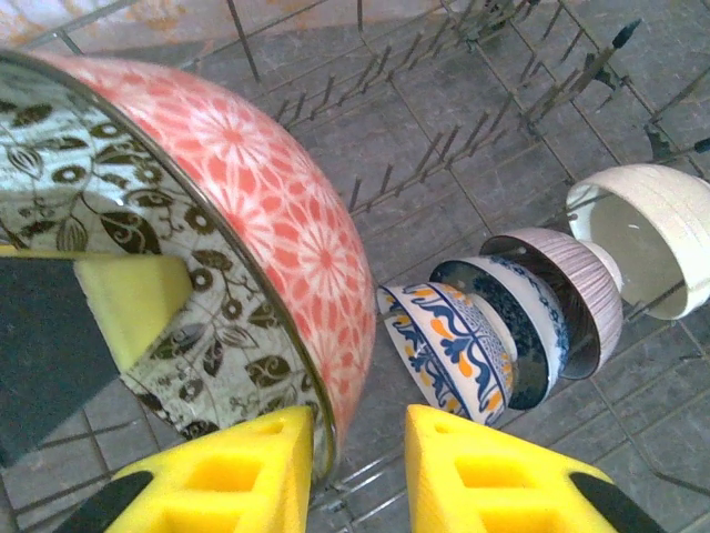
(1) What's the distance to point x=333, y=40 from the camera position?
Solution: 46.1 cm
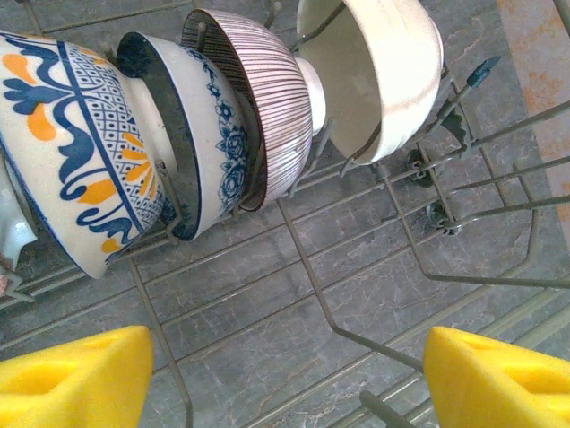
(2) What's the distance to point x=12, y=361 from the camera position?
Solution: 7.2 cm
